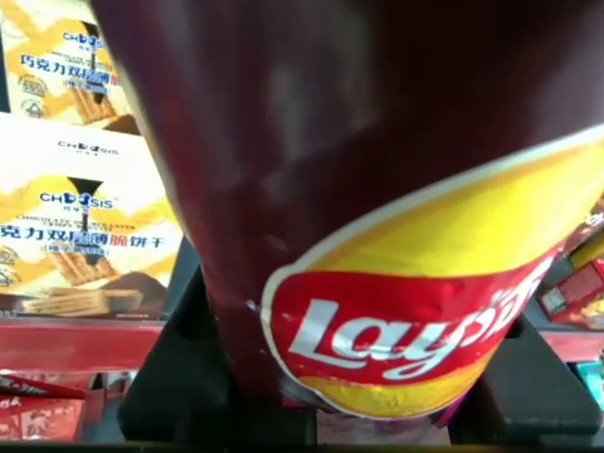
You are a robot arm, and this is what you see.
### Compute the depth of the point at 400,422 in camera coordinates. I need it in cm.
7.3 cm.

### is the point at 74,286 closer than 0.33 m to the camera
Yes.

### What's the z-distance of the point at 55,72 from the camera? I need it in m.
0.324 m.

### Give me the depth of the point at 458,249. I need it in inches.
1.8 in.

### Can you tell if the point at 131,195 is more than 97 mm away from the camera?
Yes.

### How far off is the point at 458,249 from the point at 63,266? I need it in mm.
256 mm.

